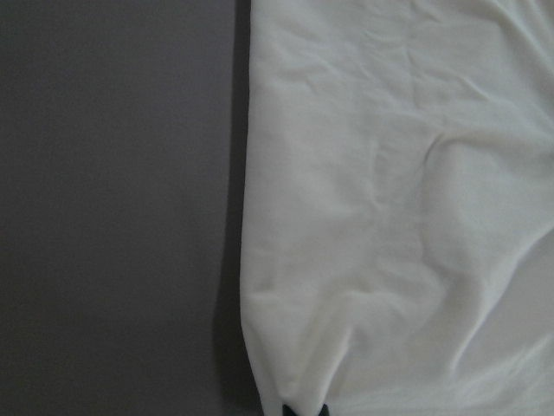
How much more distant from the viewpoint is the point at column 406, row 245 than the point at column 89, row 230?
[1] 0.6 in
[2] 0.1 in
[3] 0.3 in
[4] 1.3 in
=> 4
How much more distant from the viewpoint is the point at column 402, row 60 than the point at column 100, row 152?
[1] 0.8 in
[2] 1.7 in
[3] 3.5 in
[4] 7.1 in
=> 2
How much more distant from the viewpoint is the point at column 485, row 311 than the point at column 206, row 249?
[1] 1.4 in
[2] 1.0 in
=> 2
